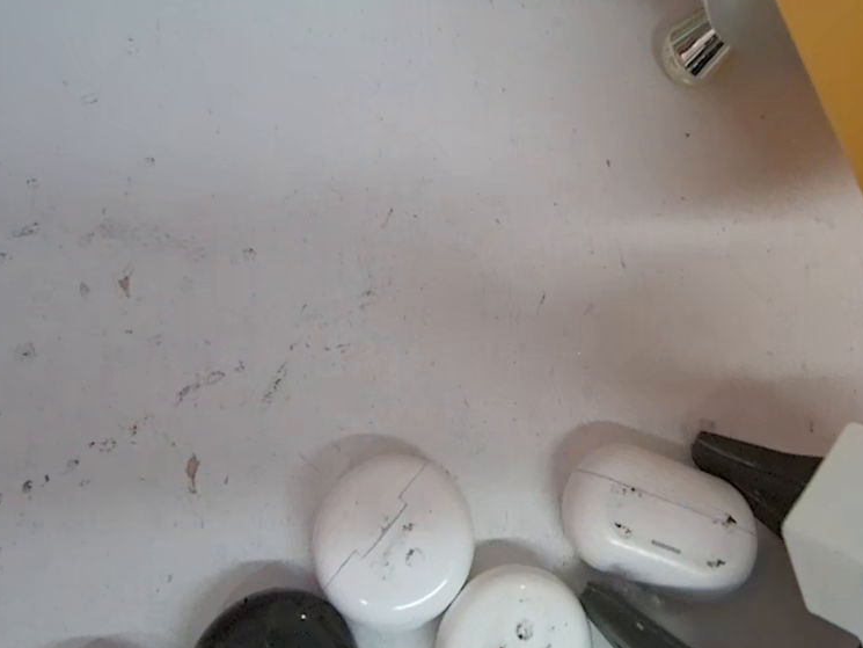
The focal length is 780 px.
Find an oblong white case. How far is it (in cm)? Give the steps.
Pixel: (662, 538)
Endpoints: (562, 493), (758, 548)
Size in pixels = √((758 − 562)² + (548 − 493)²) = 204 px
Physical size ≈ 6.6 cm
Distance = focal length × physical size ÷ size in pixels = 780 × 6.6 ÷ 204 = 25.2 cm
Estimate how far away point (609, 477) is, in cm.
25.2
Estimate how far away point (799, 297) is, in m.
0.304
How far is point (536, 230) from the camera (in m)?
0.289
